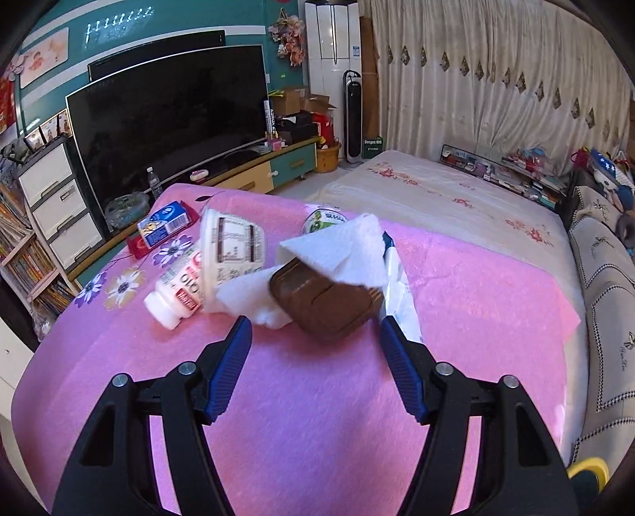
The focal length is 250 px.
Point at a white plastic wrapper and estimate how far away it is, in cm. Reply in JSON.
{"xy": [401, 286], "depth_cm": 19.1}
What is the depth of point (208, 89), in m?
1.239
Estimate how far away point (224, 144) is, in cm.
156.1
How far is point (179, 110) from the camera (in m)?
1.172
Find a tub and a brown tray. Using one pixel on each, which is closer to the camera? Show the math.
Tub: at (232, 246), depth ≈ 17.7 cm
Brown tray: at (322, 302), depth ≈ 15.2 cm
Depths: 15.2 < 17.7
Closer to the camera: brown tray
